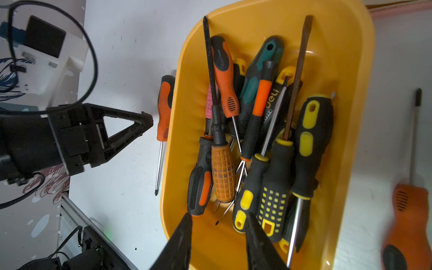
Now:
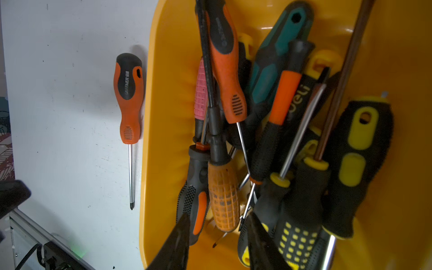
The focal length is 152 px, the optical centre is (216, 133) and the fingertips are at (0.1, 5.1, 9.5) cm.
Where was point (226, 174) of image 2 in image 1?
[223, 153]
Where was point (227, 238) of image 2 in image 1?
[227, 215]
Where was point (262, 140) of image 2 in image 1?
[248, 128]
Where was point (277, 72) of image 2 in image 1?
[258, 82]
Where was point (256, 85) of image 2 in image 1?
[245, 91]
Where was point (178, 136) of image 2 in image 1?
[192, 130]
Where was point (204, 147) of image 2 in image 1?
[210, 137]
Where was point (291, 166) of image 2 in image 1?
[268, 146]
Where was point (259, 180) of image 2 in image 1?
[247, 158]
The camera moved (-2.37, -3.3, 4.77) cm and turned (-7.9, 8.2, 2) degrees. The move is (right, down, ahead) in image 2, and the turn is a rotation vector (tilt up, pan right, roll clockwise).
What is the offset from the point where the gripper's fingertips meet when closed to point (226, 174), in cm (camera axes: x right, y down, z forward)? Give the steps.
In image 1: (223, 153)
Lens distortion: small
Corrected for the turn = (223, 153) rotated by (7.9, -8.2, -2) degrees = (202, 132)
Shift in y = 132 - 174 = -42 px
Pixels from centre = 132 - 133 = -1 px
Depth = (focal length * move down - pixels from centre * move ahead) / shift = (152 * (-3.3) - (-1) * 4.77) / (-42) = (-501.6 - (-4.77)) / (-42) = -496.83 / (-42) = 11.8 cm
Right of the camera ~ 0.8 cm
Down from the camera ~ 3.0 cm
Offset = (right, down, depth) - fingertips = (0.8, 3.0, 11.8) - (0.1, 5.1, 9.5) = (0.7, -2.1, 2.3) cm
Would the fingertips close on that exact spot? no
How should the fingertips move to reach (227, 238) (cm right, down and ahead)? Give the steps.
In image 1: (227, 215)
Lens distortion: small
Corrected for the turn = (227, 215) rotated by (7.9, -8.2, -2) degrees = (208, 190)
Shift in y = 190 - 238 = -48 px
Pixels from centre = 190 - 133 = 57 px
Depth = (focal length * move down - pixels from centre * move ahead) / shift = (152 * (-3.3) - 57 * 4.77) / (-48) = (-501.6 - 271.89) / (-48) = -773.49 / (-48) = 16.1 cm
Right of the camera ~ 1.2 cm
Down from the camera ~ 10.4 cm
Offset = (right, down, depth) - fingertips = (1.2, 10.4, 16.1) - (0.1, 5.1, 9.5) = (1.1, 5.3, 6.6) cm
Would the fingertips close on that exact spot? no
